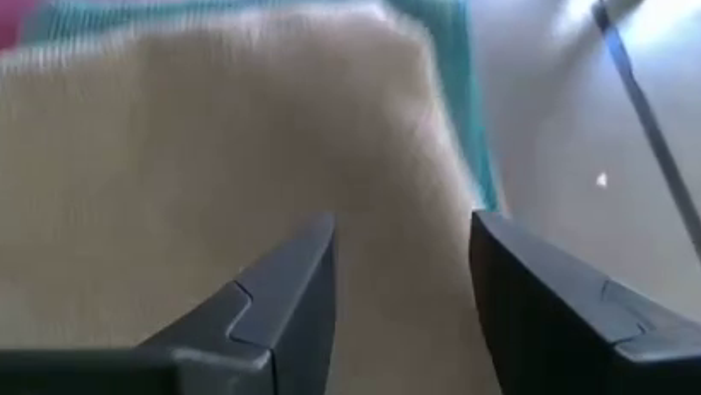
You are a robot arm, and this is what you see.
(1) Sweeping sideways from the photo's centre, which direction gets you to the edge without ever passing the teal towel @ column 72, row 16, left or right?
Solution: right
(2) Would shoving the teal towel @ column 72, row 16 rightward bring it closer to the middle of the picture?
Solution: yes
